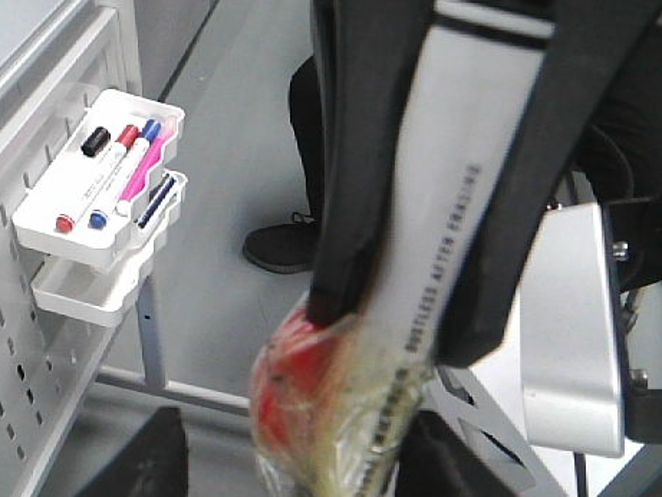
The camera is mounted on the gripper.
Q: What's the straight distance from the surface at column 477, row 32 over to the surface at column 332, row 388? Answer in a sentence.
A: The estimated distance from the surface at column 332, row 388 to the surface at column 477, row 32 is 57 mm.
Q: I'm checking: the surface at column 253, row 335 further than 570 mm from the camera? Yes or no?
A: yes
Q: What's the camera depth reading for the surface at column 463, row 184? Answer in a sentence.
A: The estimated depth of the surface at column 463, row 184 from the camera is 100 mm.
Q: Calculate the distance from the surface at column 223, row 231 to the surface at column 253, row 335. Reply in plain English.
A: Straight-line distance, the surface at column 223, row 231 to the surface at column 253, row 335: 288 mm.
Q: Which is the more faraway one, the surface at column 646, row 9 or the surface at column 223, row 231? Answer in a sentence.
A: Between the surface at column 646, row 9 and the surface at column 223, row 231, the greater distance from the camera belongs to the surface at column 223, row 231.
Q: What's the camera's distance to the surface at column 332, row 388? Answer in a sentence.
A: The surface at column 332, row 388 has a depth from the camera of 112 mm.
